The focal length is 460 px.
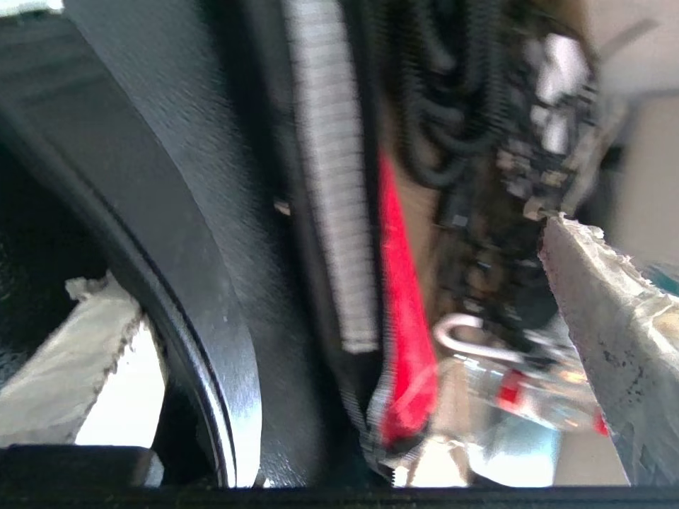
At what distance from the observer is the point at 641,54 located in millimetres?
744

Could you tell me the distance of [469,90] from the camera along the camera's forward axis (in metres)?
0.468

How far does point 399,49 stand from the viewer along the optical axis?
40.3 cm

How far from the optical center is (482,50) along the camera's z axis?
1.440 ft

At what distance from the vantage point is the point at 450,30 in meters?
0.423

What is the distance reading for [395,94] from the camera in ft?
1.348
